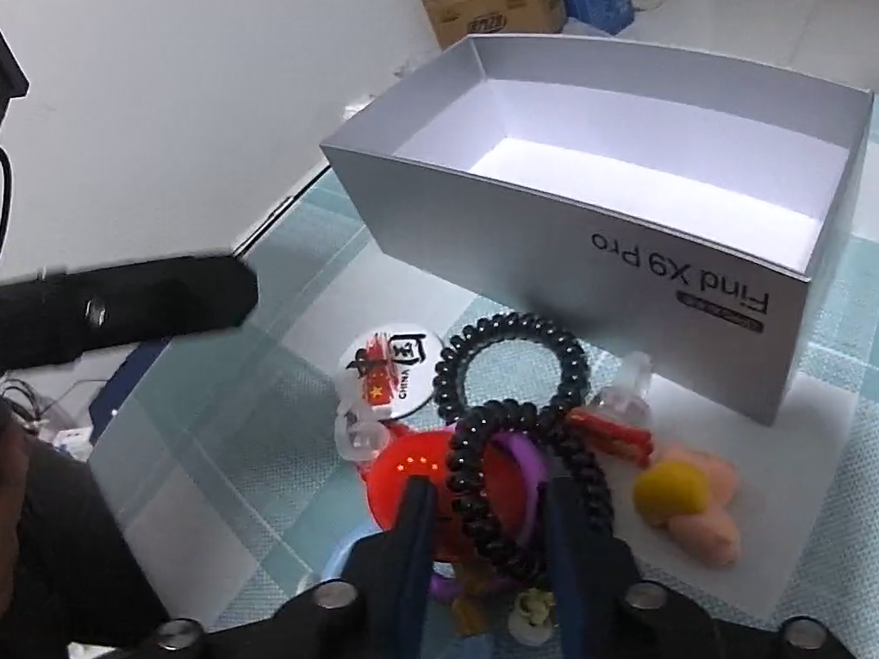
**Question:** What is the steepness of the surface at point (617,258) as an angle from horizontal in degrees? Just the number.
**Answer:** 89

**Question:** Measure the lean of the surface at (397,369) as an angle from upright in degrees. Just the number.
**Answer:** 82

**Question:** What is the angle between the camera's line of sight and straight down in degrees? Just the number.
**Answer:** 44

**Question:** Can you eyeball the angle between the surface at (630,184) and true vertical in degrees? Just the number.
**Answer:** 88

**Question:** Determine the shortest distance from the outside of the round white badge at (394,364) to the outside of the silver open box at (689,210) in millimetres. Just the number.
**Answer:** 21

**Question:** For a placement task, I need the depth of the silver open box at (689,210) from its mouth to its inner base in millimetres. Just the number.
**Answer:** 61

